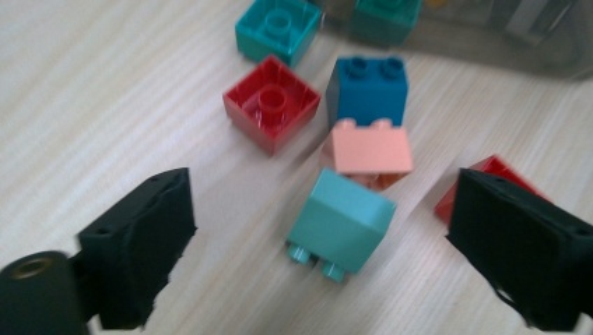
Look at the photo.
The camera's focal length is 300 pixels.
Camera distance of the red brick located at (x=272, y=103)?
Answer: around 14.4 cm
how far between the teal brick located at (x=277, y=28) and the pink brick located at (x=371, y=148)
Answer: around 8.4 cm
Give me the depth of the mint brick located at (x=341, y=222).
Answer: around 11.5 cm
Can you see whether point (x=195, y=306) or the teal brick located at (x=277, y=28) is farther from the camera?
Answer: the teal brick located at (x=277, y=28)
What's the z-distance of the blue brick located at (x=367, y=90) from the camera?
Answer: around 13.6 cm
